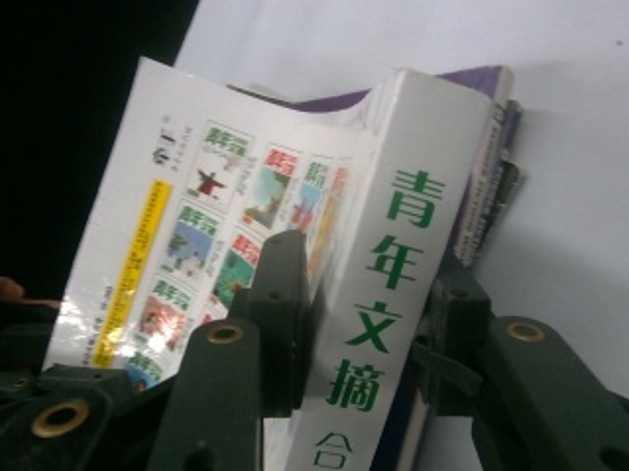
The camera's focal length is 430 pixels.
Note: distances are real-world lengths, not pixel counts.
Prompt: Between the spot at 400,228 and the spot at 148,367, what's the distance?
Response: It comes to 15.9 centimetres.

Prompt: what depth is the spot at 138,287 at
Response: Close to 19.9 centimetres.

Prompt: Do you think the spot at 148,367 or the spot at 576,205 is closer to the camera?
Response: It's the spot at 576,205.

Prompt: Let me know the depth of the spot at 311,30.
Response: That's 24.2 centimetres.

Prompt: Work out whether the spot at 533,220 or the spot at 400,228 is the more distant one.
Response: The spot at 533,220 is further.

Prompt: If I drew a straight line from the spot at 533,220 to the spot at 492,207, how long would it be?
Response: Approximately 1.2 centimetres.

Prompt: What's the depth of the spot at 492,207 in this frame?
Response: I'd say 13.2 centimetres.

